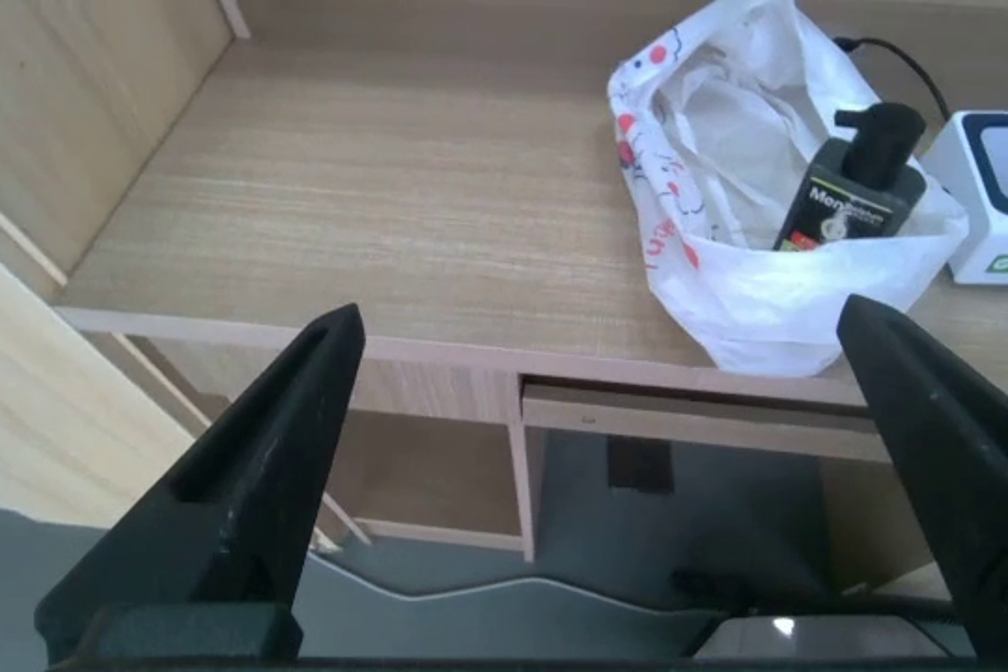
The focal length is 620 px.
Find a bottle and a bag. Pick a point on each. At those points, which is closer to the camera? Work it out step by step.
Bottle: pixel (863, 189), depth ~ 34.8 cm
Bag: pixel (730, 94), depth ~ 52.8 cm
Depths: 34.8 < 52.8
Closer to the camera: bottle
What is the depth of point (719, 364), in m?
0.384
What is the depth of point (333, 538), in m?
0.983
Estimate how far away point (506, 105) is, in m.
0.536
